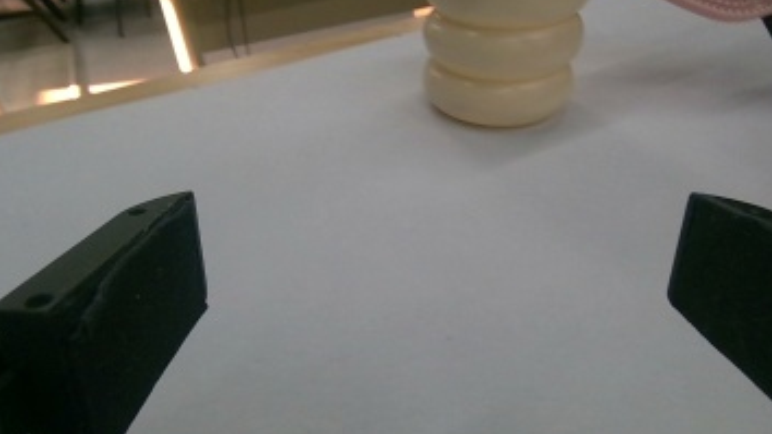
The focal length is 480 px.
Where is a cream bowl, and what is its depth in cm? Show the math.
Location: (522, 53)
Endpoints: (428, 46), (579, 46)
Size in the image = 579 - 428 = 151 px
True size ~ 9.3 cm
Distance = focal length * true size / size in the image = 480 * 9.3 / 151 = 29.6 cm
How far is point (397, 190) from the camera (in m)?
0.28
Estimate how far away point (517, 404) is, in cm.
17.0
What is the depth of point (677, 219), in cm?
24.2
